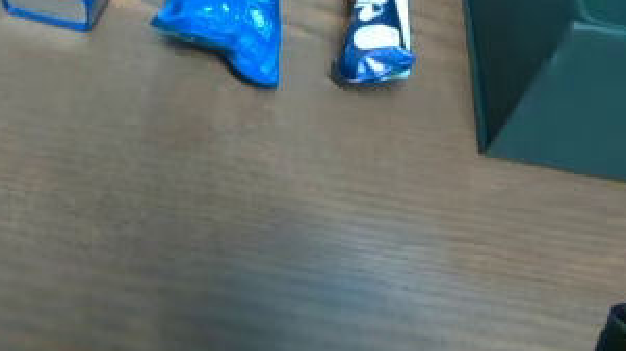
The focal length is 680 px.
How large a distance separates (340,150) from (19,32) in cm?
14.5

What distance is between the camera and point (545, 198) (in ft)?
0.932

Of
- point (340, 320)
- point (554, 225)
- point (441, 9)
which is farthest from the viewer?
point (441, 9)

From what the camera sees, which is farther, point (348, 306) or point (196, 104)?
point (196, 104)

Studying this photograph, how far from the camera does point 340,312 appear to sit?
23.7 centimetres

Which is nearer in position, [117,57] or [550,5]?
[550,5]

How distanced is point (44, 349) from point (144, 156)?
78 mm

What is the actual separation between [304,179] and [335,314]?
0.180 feet

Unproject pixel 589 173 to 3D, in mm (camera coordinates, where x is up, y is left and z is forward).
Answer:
(2, -118, 295)

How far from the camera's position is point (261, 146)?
27.0 cm

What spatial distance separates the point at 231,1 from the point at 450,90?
10.9 cm

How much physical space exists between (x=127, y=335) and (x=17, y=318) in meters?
0.035

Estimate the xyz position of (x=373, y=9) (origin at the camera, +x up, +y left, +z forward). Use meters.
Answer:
(0.072, -0.026, 0.288)

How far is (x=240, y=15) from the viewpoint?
0.878 feet

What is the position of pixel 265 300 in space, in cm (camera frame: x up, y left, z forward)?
(-4.2, 1.7, 23.4)

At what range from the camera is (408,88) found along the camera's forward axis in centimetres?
30.5

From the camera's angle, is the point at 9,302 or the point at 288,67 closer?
the point at 9,302

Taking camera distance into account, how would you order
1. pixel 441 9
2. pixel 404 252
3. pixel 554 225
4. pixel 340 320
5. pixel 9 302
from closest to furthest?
1. pixel 9 302
2. pixel 340 320
3. pixel 404 252
4. pixel 554 225
5. pixel 441 9

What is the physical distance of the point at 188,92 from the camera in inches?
10.93

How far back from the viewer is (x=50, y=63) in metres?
0.272

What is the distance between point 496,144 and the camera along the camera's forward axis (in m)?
0.285

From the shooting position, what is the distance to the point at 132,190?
0.246 meters

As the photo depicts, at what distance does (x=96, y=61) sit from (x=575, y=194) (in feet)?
0.682
